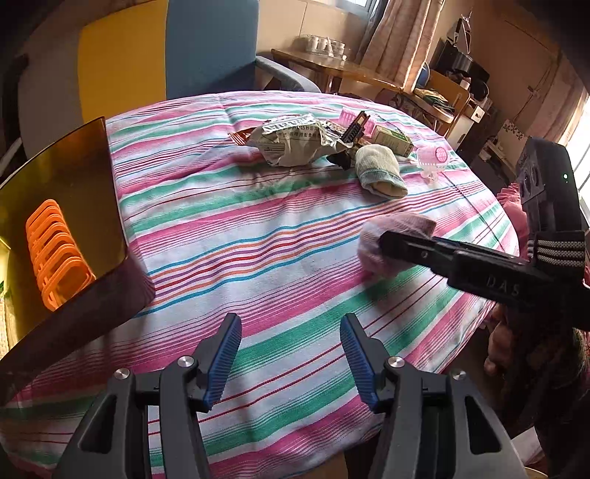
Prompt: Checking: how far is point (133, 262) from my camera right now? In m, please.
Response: Approximately 0.107 metres.

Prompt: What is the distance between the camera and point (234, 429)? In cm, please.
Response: Approximately 10.5 centimetres.

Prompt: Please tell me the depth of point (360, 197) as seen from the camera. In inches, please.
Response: Approximately 9.6 inches.

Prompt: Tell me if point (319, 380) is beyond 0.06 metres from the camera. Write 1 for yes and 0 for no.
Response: 1

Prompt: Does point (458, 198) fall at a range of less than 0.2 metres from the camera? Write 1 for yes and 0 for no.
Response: 0

